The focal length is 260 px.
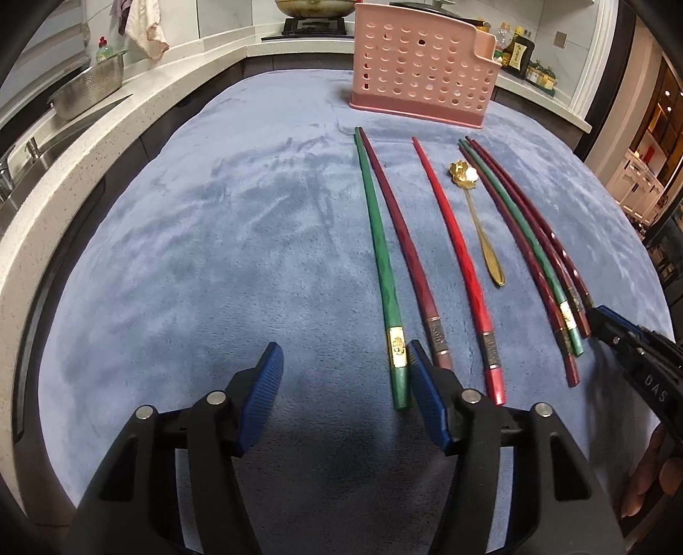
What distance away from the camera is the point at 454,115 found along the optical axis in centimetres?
26.9

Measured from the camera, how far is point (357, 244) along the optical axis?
0.152m

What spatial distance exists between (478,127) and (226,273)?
0.345 metres

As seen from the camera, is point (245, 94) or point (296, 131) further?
point (245, 94)

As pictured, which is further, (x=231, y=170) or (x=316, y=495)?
(x=231, y=170)

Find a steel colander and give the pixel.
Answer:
(91, 88)

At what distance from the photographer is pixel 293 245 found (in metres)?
0.147

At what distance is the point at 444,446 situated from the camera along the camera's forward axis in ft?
0.201

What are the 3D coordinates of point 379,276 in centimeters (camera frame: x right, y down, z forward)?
(2.0, 0.0, 14.1)

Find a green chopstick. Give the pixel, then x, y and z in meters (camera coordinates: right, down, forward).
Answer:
(385, 278), at (0.023, 0.001, 0.139)

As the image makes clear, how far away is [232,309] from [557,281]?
216mm

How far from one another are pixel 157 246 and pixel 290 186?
101 millimetres

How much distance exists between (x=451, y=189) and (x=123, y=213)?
280 mm

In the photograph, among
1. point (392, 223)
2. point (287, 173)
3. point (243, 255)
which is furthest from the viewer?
point (287, 173)

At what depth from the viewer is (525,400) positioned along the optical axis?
103 millimetres

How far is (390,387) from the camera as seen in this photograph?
11.1cm

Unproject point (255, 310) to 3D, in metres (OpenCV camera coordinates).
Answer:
(-0.043, 0.017, 0.125)

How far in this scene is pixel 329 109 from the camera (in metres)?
0.269

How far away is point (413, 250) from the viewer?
0.486ft
